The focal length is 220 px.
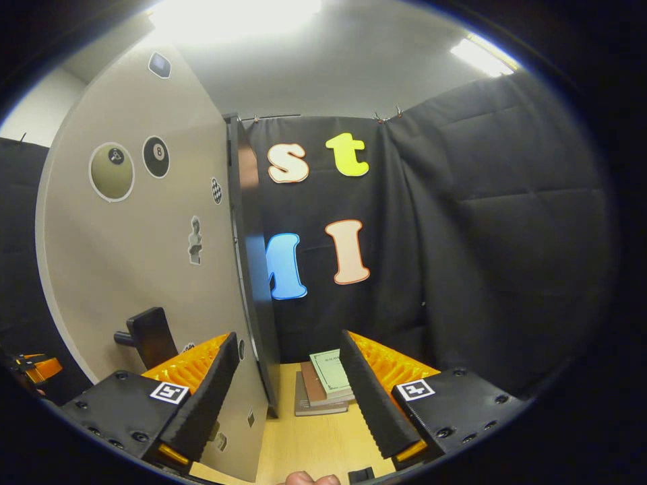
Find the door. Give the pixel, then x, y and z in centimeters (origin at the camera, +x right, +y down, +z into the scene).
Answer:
(150,269), at (-13.4, 2.4, 12.8)

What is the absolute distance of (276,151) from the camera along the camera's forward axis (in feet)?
2.896

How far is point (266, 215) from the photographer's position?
0.834 m

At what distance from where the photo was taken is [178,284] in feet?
0.550

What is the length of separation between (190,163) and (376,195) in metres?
0.895

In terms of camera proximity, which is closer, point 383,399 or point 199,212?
point 383,399

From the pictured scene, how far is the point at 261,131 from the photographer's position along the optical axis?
34.69 inches

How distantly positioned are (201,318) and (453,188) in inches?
36.24

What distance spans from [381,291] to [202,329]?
0.851m

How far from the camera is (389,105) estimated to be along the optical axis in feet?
3.405

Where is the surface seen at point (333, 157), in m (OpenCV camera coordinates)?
(0.064, -0.463, 0.965)

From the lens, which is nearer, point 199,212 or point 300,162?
point 199,212

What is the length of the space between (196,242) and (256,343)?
10.64 inches

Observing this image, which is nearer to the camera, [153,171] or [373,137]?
[153,171]

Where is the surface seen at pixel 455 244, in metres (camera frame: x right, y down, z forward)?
(0.528, 0.007, 0.744)

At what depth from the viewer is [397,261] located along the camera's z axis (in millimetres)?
935

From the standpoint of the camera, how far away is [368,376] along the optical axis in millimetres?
89

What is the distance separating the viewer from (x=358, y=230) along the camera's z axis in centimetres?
94.5
